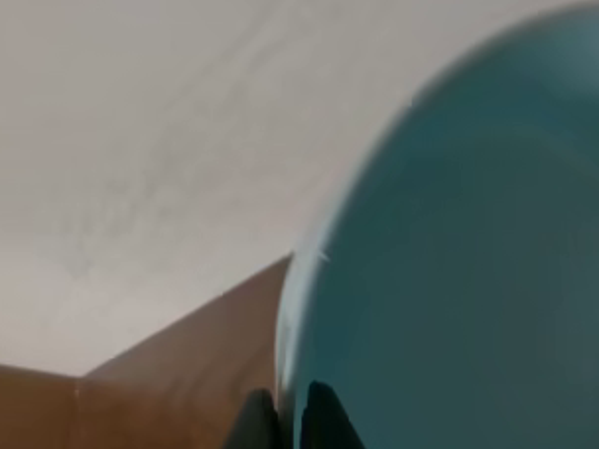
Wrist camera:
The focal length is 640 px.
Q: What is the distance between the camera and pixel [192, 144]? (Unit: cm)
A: 39.9 cm
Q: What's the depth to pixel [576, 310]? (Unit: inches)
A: 5.8 in
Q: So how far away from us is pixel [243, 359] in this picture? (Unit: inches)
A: 22.7 in
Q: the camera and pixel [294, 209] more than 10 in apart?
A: Yep
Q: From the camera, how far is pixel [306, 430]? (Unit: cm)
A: 7.8 cm
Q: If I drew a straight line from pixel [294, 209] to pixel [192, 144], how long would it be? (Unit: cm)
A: 10.5 cm
